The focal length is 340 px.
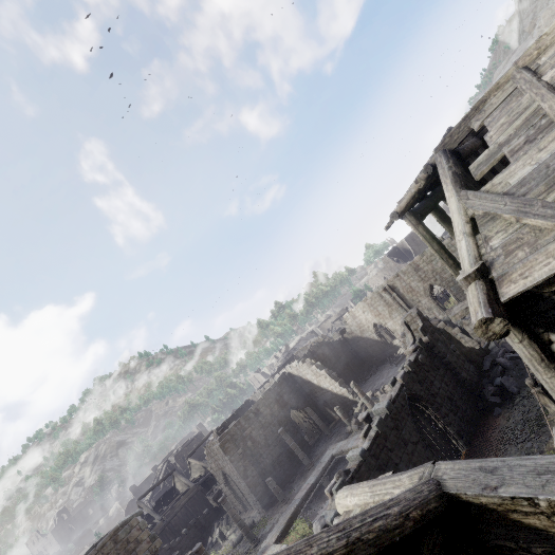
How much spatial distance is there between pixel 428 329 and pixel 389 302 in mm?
18093

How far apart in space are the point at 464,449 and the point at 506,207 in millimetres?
13264

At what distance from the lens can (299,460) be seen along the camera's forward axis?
31.3 metres

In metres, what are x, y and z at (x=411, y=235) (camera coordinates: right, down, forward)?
(25.12, -7.86, 62.52)

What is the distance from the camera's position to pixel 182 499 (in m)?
39.1

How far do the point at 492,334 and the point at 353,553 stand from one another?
4248 millimetres

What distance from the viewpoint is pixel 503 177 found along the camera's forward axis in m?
6.89

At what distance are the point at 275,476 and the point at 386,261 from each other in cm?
4571

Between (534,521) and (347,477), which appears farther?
(347,477)

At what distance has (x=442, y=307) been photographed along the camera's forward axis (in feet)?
107

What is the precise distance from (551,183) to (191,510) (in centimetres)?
4579

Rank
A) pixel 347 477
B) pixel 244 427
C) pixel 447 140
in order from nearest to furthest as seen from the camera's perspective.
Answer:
pixel 447 140, pixel 347 477, pixel 244 427

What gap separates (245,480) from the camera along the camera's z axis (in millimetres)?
28003

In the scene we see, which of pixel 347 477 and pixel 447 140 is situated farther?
pixel 347 477

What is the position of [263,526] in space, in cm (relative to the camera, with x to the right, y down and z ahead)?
(-101, 1875, 2546)

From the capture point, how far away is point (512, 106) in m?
7.77

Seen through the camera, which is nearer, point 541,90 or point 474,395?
point 541,90

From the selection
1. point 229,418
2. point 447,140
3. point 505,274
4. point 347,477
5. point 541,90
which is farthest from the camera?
point 229,418

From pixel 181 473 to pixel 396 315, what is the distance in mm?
45359

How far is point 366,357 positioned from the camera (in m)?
40.8

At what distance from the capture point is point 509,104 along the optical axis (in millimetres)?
7918

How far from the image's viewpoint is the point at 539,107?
22.5 ft

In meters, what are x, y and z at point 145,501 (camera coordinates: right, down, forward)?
(-22.53, 38.34, 58.48)
